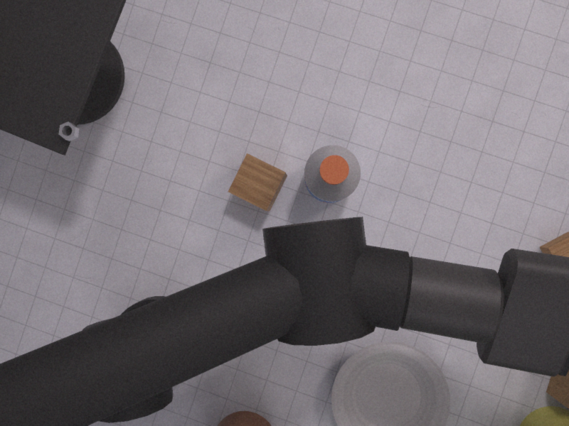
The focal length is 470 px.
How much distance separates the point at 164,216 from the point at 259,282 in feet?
1.020

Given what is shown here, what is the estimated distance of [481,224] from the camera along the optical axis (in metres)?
0.608

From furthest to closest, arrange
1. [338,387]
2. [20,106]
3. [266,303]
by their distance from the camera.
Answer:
[338,387], [20,106], [266,303]

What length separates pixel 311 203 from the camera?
24.42 inches

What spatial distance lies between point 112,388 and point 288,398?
1.140 ft

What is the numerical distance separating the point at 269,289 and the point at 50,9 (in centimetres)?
37.2

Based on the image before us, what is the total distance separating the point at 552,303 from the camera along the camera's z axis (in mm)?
347

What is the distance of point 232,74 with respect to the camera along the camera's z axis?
0.626 m

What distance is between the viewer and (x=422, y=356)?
23.36 inches

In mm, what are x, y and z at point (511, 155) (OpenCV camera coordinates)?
(294, -75, 607)

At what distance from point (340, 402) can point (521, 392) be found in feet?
0.772

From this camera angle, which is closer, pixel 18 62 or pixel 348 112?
pixel 18 62

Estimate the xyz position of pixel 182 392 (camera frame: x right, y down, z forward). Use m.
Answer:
(-0.137, 0.241, 0.629)

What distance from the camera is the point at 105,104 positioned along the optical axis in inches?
24.69

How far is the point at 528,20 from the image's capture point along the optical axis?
1.988 feet

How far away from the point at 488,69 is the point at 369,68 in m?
0.154

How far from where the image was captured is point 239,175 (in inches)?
22.53

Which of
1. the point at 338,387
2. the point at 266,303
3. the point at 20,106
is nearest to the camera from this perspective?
the point at 266,303

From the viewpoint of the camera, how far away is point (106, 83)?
0.627 meters

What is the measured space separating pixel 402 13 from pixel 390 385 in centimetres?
48.8

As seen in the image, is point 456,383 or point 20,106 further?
point 456,383

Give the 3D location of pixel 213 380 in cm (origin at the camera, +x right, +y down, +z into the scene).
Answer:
(-9.5, 22.4, 62.6)
